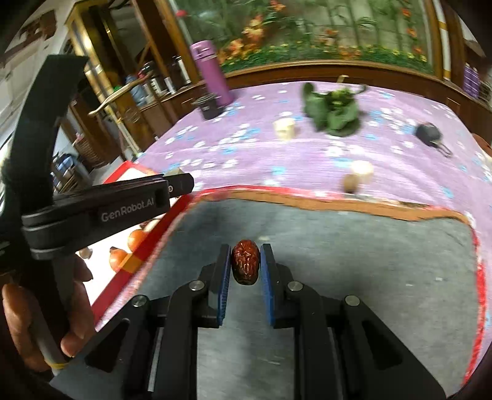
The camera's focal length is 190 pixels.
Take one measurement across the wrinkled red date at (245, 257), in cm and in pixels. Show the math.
True size ≈ 2.9 cm
Edges: (244, 285), (247, 239)
Size in pixels = √((247 - 244)² + (285 - 239)²) = 46 px
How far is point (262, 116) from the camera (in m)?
0.39
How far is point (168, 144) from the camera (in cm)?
45.0
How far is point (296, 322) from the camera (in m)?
0.06
